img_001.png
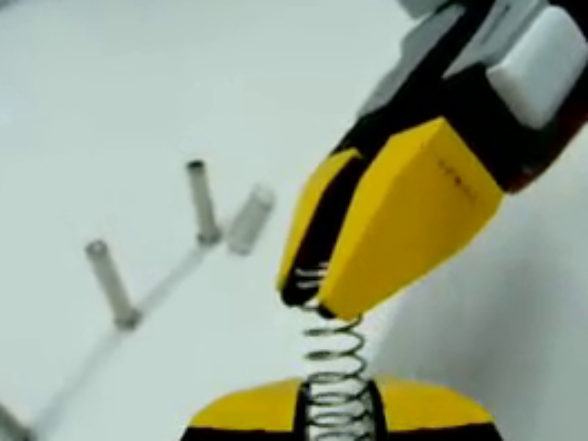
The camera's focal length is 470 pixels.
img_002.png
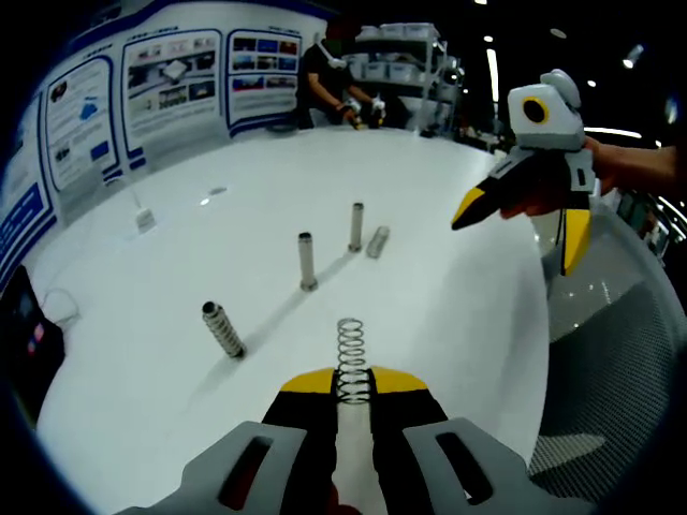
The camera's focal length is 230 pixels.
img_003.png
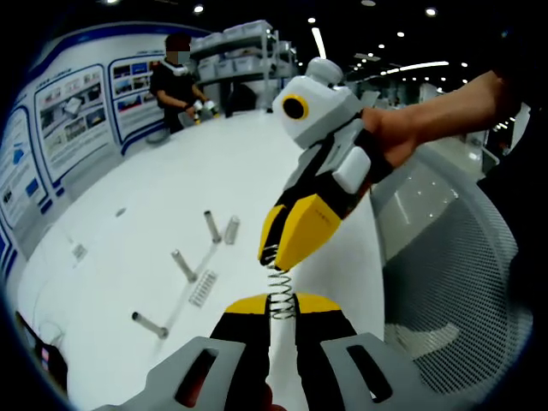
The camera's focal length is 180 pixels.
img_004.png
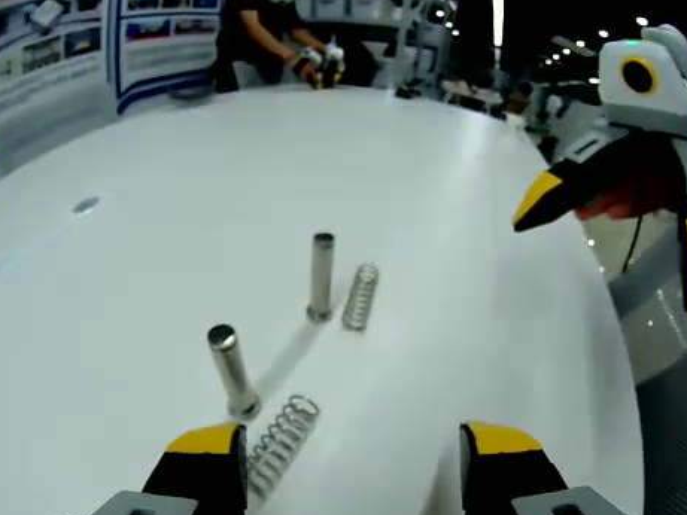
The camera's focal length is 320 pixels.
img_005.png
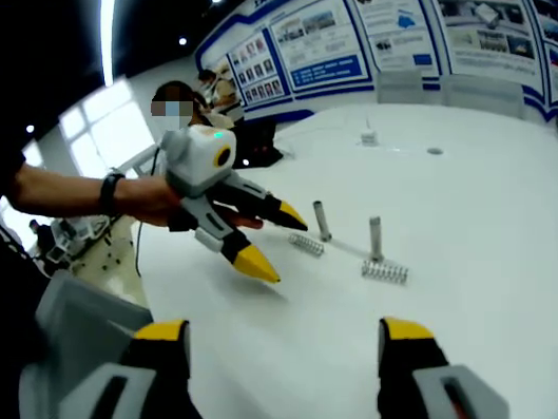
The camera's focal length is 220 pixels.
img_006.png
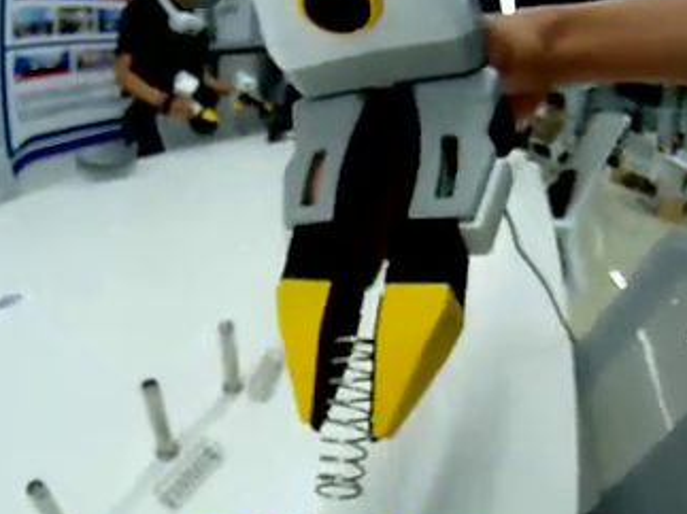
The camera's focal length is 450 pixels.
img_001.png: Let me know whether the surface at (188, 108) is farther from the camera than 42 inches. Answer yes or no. No
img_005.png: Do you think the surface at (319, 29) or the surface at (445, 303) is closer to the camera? The surface at (445, 303)
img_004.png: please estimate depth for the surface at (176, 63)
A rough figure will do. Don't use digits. Seventy inches
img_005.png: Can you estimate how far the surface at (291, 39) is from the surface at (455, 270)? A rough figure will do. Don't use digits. One hundred fifteen inches
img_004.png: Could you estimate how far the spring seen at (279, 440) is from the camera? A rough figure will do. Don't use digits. Five inches
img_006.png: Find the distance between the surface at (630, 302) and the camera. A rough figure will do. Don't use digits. Fourteen inches
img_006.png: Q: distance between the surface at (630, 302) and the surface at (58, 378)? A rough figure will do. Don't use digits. Twenty inches
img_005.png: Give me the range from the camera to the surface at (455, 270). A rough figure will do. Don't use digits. Seven inches
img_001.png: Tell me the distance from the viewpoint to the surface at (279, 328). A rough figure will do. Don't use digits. Ten inches
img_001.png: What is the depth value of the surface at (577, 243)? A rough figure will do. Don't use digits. Eleven inches
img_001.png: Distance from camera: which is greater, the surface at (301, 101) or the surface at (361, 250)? The surface at (301, 101)
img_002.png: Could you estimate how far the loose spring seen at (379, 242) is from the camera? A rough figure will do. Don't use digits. Eleven inches
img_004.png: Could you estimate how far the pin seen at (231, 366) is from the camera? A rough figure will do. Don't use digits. Four inches
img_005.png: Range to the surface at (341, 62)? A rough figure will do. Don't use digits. Seventy-seven inches
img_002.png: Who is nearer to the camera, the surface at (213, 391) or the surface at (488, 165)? The surface at (213, 391)
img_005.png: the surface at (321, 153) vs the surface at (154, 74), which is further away The surface at (154, 74)
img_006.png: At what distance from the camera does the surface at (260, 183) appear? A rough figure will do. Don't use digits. Thirty-eight inches
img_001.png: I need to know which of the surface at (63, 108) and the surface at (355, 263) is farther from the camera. The surface at (63, 108)
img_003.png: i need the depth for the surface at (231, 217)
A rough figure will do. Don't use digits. Twelve inches
